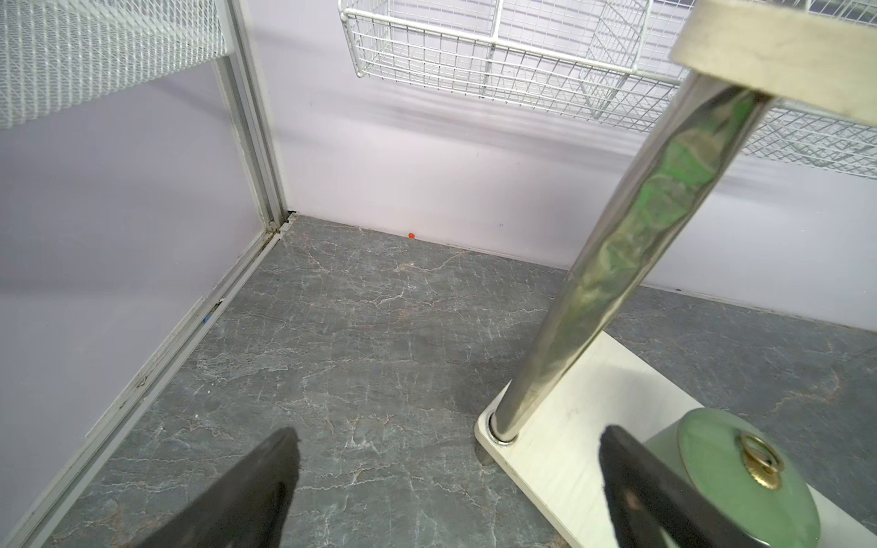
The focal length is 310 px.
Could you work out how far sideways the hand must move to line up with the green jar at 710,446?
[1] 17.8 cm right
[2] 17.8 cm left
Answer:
1
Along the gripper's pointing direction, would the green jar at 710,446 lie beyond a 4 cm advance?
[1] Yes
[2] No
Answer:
1
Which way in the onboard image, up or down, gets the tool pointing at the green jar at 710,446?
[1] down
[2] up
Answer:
1
